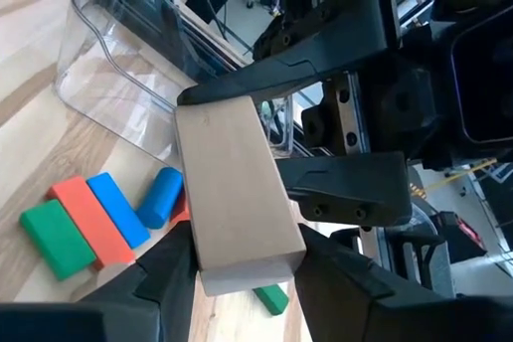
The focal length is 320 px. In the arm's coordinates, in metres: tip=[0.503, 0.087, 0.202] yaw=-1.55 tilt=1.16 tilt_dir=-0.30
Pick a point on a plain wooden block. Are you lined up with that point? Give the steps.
Plain wooden block: at (237, 194)
Spot straight below the gripper: (245, 235)
Error right in the picture ≈ -0.013 m
Error up in the picture ≈ 0.004 m
Picture right, in the arm's axes = (cos(yaw), sin(yaw)) = (cos(-1.55), sin(-1.55)) = (0.021, -1.000)
Picture up, in the arm's axes = (-sin(yaw), cos(yaw)) = (1.000, 0.021)
Move = error right × picture right + error up × picture up = -0.013 × (0.021, -1.000) + 0.004 × (1.000, 0.021) = (0.004, 0.013) m
Goal = tip + move = (0.503, 0.087) + (0.004, 0.013) = (0.507, 0.100) m
Length of the move = √(0.004² + 0.013²) = 0.014 m
Lined up (within 0.02 m)? 0.014 < 0.02, so yes
